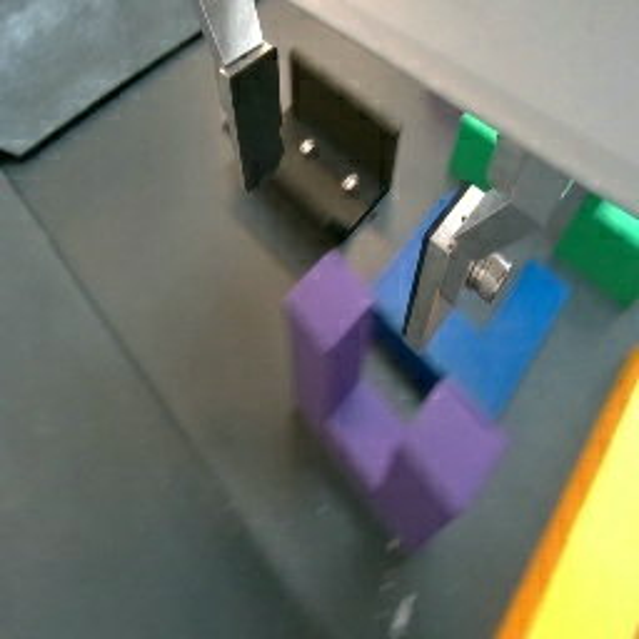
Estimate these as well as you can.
Of the point at (350, 98) and the point at (133, 448), the camera is closer to the point at (133, 448).
The point at (16, 156) is at a depth of 370 millimeters.
The estimated depth of the point at (572, 580) from the camera is 189 millimeters.
Straight-line distance, the point at (350, 98) to the point at (572, 580): 284 millimeters.
Relative to the camera, the point at (423, 138) sits at a depth of 368 millimeters.
